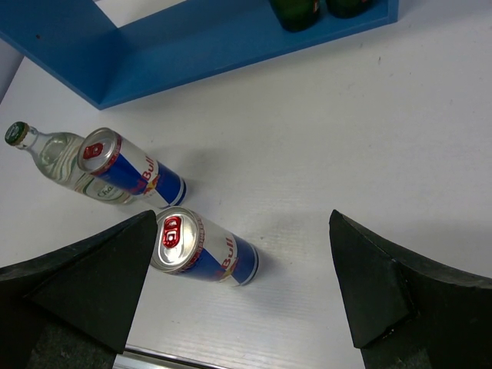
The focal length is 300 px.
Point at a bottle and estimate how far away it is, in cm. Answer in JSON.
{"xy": [54, 150], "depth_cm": 33.2}
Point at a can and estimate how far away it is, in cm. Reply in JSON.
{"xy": [106, 155], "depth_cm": 29.7}
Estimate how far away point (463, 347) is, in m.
0.058
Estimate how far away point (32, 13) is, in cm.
44.0
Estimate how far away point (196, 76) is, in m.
0.482
